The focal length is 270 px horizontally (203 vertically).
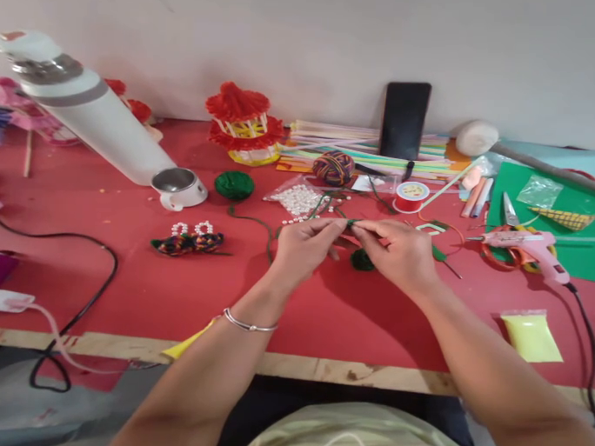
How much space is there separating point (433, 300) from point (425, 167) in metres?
0.347

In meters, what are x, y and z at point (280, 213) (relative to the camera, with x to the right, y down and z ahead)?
(-0.026, -0.019, 0.477)

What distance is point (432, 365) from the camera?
29.0 cm

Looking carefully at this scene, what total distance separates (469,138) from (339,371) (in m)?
0.546

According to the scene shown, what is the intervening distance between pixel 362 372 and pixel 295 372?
0.266ft

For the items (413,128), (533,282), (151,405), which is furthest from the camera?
(413,128)

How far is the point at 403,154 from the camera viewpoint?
0.506 meters

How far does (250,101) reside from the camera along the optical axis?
459 mm

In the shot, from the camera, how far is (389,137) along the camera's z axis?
50.4 centimetres

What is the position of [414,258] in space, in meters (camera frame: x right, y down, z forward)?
(0.128, 0.050, 0.278)

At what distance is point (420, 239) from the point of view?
0.922ft

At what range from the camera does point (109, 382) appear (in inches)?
38.28

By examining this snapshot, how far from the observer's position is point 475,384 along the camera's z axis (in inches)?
9.14

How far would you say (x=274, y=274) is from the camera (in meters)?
0.301

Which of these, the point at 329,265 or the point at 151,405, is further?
the point at 329,265

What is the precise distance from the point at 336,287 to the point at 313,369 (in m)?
0.137

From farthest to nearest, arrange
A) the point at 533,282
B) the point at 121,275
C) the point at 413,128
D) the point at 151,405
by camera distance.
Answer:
the point at 413,128 > the point at 121,275 > the point at 533,282 > the point at 151,405

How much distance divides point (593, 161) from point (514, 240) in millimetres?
356

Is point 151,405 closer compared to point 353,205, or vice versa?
point 151,405

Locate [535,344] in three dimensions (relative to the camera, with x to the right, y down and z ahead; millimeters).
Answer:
(294, 199, 278)

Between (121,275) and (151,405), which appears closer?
(151,405)

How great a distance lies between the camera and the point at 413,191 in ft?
1.383

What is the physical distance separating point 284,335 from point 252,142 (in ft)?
1.335
